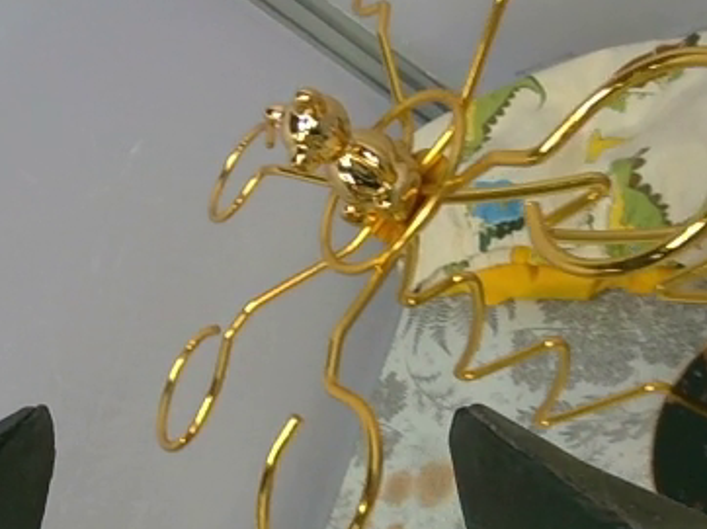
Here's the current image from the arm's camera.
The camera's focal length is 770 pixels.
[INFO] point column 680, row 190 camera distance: 47.1 centimetres
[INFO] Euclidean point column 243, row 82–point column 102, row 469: 36.2 centimetres
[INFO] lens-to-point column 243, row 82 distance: 69.7 centimetres
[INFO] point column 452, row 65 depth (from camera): 75.6 centimetres
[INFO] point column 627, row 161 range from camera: 50.3 centimetres
